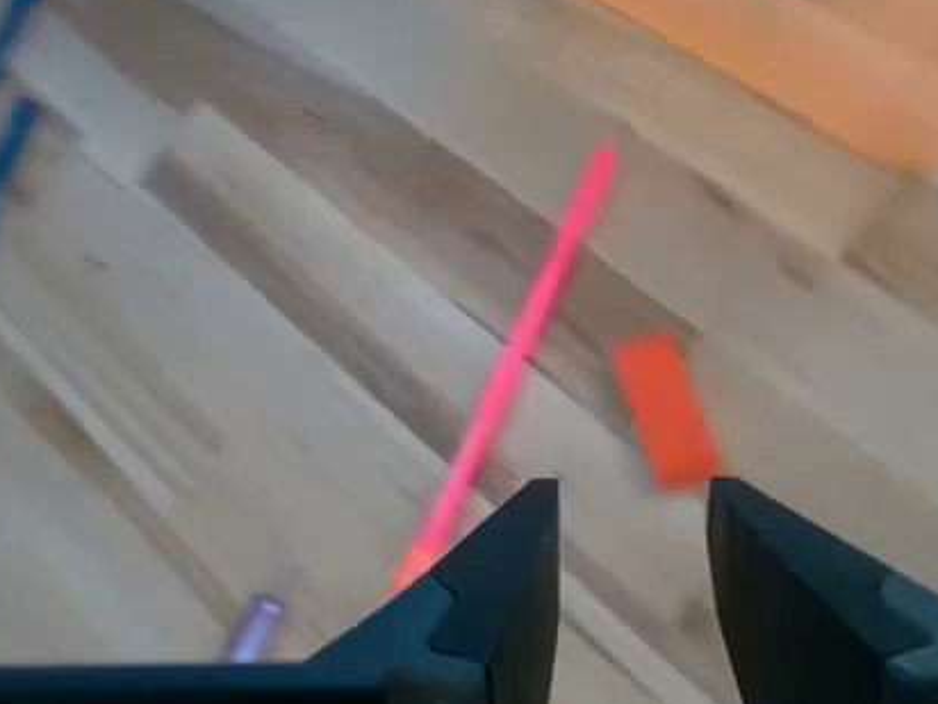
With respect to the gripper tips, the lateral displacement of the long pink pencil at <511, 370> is 3.2 cm left.
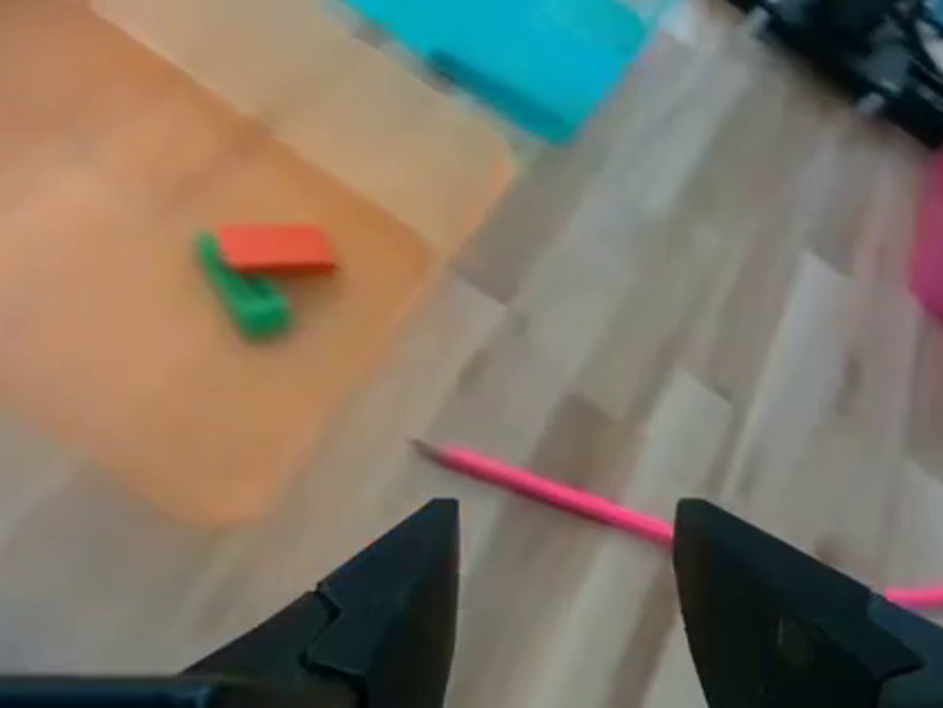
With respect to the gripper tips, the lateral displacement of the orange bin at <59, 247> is 18.6 cm left.
